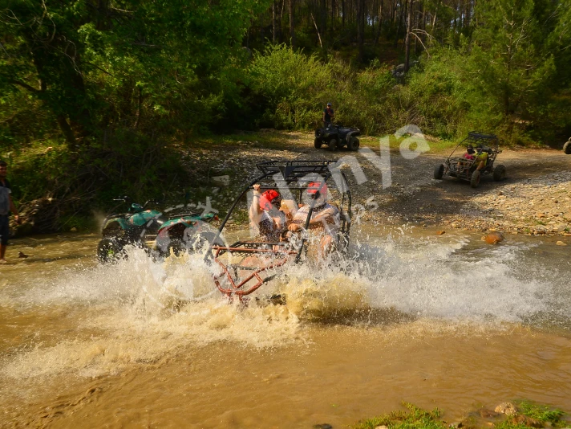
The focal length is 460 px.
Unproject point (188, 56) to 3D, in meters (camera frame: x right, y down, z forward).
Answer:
(-2.36, -3.82, 11.23)

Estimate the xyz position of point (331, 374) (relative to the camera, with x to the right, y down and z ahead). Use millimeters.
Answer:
(462, 1604, 4652)

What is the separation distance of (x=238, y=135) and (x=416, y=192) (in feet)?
32.1

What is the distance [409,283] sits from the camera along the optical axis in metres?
6.91

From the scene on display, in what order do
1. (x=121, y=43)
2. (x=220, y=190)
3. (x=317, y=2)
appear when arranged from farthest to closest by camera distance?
(x=317, y=2) → (x=220, y=190) → (x=121, y=43)

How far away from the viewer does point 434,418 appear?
388cm

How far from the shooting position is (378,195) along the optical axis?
42.5 feet

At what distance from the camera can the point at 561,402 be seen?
416 cm

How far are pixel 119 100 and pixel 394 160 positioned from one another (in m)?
9.88

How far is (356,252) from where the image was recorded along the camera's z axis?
295 inches

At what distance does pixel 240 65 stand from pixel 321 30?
27043mm

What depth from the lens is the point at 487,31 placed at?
18.8 meters

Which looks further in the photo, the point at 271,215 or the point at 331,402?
the point at 271,215

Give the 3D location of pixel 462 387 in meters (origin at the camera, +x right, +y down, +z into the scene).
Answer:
(1.68, 1.65, 4.43)

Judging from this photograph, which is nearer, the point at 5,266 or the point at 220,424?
the point at 220,424

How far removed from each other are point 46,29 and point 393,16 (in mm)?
40883

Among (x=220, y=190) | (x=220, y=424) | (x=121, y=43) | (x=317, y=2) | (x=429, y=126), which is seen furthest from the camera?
(x=317, y=2)

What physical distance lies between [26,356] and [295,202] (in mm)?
4330

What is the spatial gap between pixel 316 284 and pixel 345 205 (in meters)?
6.76

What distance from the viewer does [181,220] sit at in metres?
7.34

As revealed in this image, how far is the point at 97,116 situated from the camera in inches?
470

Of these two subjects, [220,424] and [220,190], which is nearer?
[220,424]

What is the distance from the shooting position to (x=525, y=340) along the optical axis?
539cm
